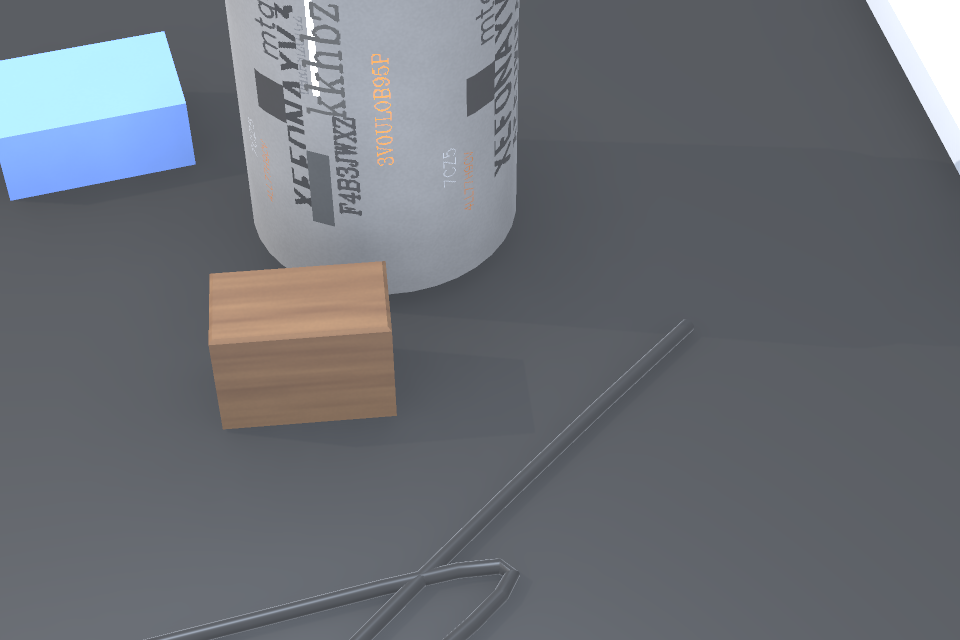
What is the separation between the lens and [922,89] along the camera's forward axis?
0.49m

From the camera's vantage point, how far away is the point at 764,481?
39.3 cm

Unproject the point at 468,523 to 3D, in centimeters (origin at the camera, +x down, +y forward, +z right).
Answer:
(4.6, 38.0, -0.3)

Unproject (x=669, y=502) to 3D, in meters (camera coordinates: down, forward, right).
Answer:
(0.042, 0.389, 0.043)

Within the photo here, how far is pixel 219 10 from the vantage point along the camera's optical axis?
1.717 ft

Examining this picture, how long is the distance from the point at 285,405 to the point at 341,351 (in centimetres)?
2.2

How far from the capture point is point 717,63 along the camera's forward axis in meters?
0.50

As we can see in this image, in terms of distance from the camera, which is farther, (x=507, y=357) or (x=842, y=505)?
(x=507, y=357)

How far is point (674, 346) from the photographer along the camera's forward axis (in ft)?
1.38

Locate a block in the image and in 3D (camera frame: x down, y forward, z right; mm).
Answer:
(302, 344), at (6, 385, -40)

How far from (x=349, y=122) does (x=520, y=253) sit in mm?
76

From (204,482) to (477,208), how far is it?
0.311 feet

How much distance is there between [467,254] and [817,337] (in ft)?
0.29

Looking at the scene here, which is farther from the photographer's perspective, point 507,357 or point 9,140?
point 9,140

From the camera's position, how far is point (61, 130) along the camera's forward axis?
45.1 cm

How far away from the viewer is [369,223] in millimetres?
411

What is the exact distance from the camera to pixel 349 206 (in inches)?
16.03

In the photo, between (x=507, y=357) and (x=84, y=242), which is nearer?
(x=507, y=357)
